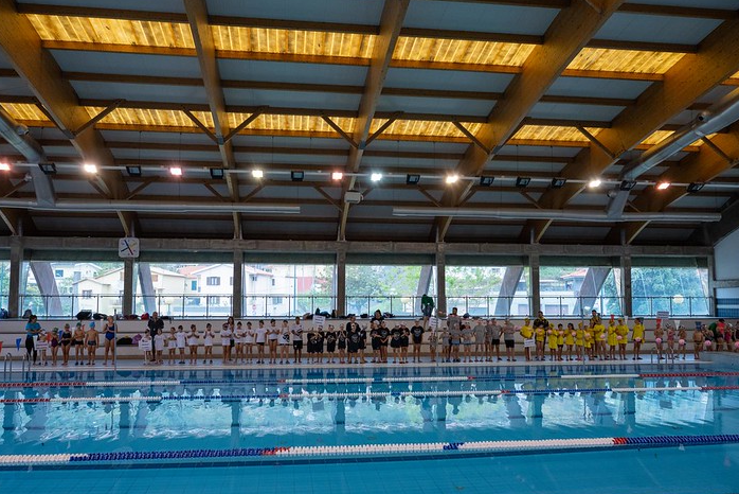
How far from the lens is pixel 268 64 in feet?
35.4

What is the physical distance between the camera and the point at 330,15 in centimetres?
936

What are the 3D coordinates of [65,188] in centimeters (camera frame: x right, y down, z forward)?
(-912, -175, 1567)

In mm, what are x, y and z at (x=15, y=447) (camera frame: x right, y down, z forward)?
(-3877, 2199, 5658)

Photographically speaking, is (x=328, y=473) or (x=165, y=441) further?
(x=165, y=441)

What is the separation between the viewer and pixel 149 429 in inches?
255

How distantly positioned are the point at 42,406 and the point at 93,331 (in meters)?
5.59

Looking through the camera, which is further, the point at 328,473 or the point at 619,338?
the point at 619,338

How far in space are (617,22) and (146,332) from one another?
12896 mm

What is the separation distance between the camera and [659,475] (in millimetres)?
4834

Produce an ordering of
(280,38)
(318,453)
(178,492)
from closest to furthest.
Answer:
(178,492), (318,453), (280,38)

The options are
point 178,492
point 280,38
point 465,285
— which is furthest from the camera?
point 465,285

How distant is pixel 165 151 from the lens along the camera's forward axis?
14.4 m

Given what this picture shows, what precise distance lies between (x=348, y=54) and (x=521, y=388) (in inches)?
291

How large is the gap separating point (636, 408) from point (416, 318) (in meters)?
9.52

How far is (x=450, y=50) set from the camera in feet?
34.1

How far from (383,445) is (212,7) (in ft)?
25.6

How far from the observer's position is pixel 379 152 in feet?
48.4

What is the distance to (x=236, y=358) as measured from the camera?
13057mm

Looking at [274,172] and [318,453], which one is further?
[274,172]

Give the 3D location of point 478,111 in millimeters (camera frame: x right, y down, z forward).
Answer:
(2659, -3297, 12745)

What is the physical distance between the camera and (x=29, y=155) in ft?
38.9

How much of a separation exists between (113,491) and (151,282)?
15328mm
